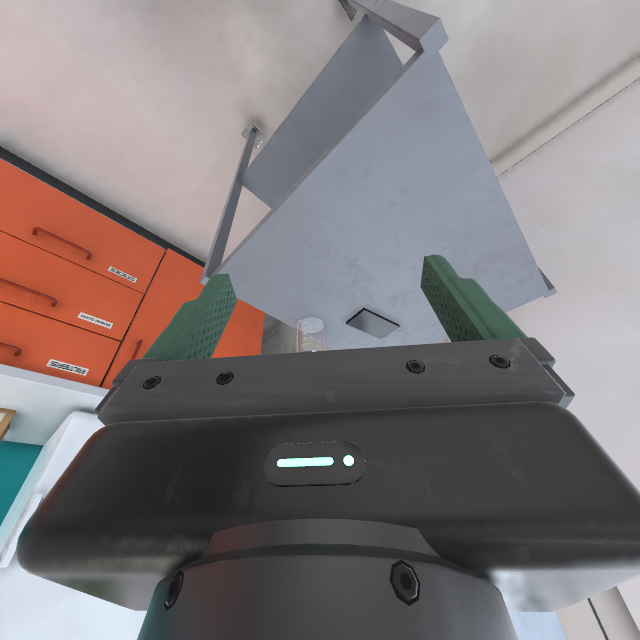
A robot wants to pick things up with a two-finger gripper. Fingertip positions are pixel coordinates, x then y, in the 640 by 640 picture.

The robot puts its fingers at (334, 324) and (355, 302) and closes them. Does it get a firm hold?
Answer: No

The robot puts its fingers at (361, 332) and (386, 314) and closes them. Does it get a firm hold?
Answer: Yes

